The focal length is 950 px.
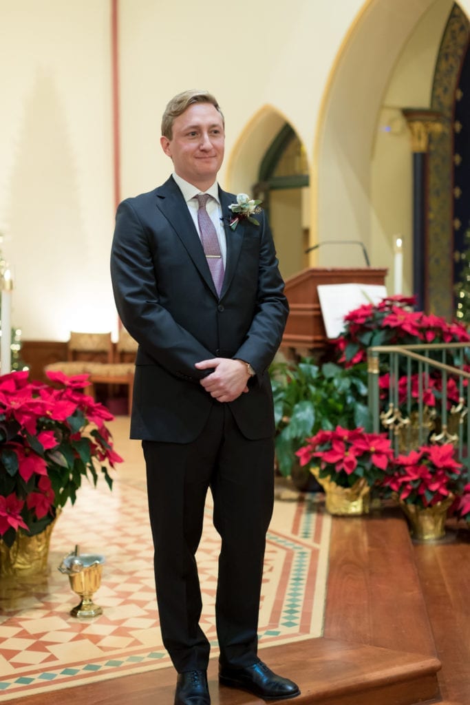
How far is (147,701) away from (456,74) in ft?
24.2

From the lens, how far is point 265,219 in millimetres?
2740

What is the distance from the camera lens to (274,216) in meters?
10.3

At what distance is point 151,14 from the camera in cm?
1007

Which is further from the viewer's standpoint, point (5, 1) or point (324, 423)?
point (5, 1)

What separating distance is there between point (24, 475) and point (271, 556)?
1370 mm

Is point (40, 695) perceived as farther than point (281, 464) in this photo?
No

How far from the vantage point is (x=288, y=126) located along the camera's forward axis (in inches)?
372

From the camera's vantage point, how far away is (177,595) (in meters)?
2.52

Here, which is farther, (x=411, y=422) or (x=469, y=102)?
(x=469, y=102)

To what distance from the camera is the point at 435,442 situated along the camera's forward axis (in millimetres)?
5148

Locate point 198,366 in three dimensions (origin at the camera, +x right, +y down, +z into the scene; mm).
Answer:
(-93, 36, 2406)

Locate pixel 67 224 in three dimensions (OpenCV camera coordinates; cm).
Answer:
(-188, -145, 1065)

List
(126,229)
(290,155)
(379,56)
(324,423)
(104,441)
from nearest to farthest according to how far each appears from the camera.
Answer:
1. (126,229)
2. (104,441)
3. (324,423)
4. (379,56)
5. (290,155)

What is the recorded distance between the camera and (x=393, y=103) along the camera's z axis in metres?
8.64

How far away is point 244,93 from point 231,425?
7017 millimetres

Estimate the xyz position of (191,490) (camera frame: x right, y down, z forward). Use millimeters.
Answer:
(-115, 367, 2518)

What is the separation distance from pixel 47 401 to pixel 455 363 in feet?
8.00

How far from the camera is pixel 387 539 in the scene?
4.50 m

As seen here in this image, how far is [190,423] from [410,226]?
685 cm

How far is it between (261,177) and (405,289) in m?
1.94

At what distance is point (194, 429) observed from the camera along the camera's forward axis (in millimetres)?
2453

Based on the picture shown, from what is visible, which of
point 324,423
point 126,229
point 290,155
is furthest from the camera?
point 290,155
